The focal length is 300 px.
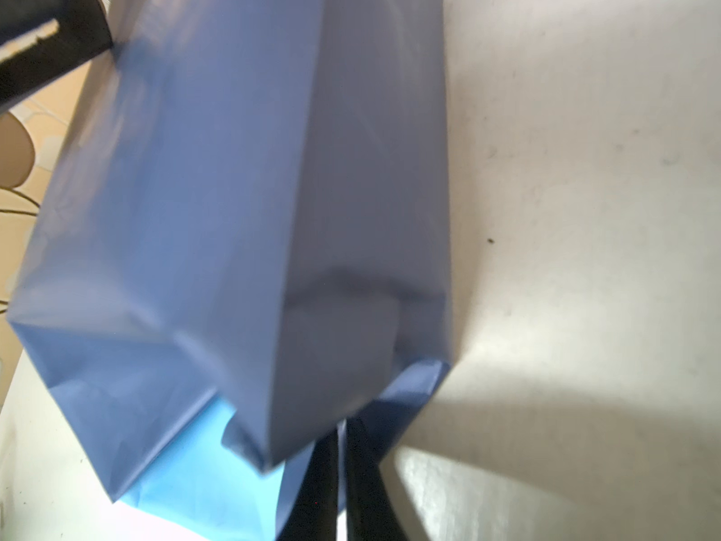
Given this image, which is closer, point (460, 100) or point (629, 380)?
point (629, 380)

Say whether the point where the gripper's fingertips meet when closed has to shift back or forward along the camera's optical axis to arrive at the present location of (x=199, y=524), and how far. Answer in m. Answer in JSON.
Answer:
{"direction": "forward", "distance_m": 0.033}

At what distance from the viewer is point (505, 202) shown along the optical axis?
0.288ft

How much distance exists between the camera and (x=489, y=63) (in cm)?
10.0

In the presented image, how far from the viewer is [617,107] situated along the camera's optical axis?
0.08 meters

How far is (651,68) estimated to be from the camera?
0.251 feet

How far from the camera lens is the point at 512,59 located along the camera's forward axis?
0.10 meters

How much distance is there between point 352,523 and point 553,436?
49 mm

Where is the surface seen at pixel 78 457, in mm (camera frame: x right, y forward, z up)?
(-217, 221, -134)

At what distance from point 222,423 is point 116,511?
0.12m

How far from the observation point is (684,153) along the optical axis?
0.07m

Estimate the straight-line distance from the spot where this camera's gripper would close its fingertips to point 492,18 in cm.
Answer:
13.8

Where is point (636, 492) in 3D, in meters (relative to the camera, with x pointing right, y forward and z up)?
(0.055, 0.065, -0.042)

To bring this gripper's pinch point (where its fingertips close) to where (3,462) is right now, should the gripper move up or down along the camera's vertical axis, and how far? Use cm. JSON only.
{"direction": "down", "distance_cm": 16.5}

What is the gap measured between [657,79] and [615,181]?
0.082 feet

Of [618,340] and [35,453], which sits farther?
[35,453]

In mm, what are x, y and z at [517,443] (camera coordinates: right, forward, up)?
(38, 77, -39)

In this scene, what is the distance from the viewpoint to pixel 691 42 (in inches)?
2.90

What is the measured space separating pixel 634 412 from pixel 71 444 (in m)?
0.35

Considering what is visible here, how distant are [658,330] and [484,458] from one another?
0.153ft

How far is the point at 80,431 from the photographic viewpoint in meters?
0.12

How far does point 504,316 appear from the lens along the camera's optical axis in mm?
84

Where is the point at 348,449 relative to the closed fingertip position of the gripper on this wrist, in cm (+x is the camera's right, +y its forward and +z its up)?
(0.3, -1.3, 0.3)

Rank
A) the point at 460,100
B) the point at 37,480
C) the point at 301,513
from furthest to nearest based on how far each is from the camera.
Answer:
the point at 37,480, the point at 460,100, the point at 301,513

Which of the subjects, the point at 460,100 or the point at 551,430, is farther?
the point at 460,100

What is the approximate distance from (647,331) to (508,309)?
0.087 feet

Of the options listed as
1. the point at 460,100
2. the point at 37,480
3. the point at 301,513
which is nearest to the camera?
the point at 301,513
